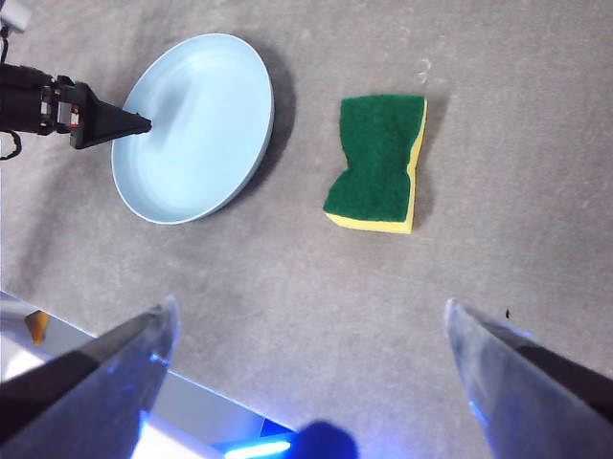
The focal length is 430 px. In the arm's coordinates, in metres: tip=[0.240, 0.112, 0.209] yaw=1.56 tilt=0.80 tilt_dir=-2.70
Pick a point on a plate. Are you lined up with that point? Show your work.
Plate: at (192, 125)
Where the gripper would land if lowered straight down: (428, 349)
Error right in the picture ≈ -0.221 m
Error up in the picture ≈ 0.230 m
Picture right, in the arm's axes = (cos(yaw), sin(yaw)) = (cos(1.56), sin(1.56)) = (0.011, 1.000)
Picture up, in the arm's axes = (-sin(yaw), cos(yaw)) = (-1.000, 0.011)
Move = error right × picture right + error up × picture up = -0.221 × (0.011, 1.000) + 0.230 × (-1.000, 0.011) = (-0.232, -0.218) m
New position = tip + move = (0.240, 0.112) + (-0.232, -0.218) = (0.008, -0.106) m
Distance to move = √((-0.232)² + (-0.218)²) = 0.318 m
Lined up (within 0.02 m)? 0.318 ≥ 0.02, so no
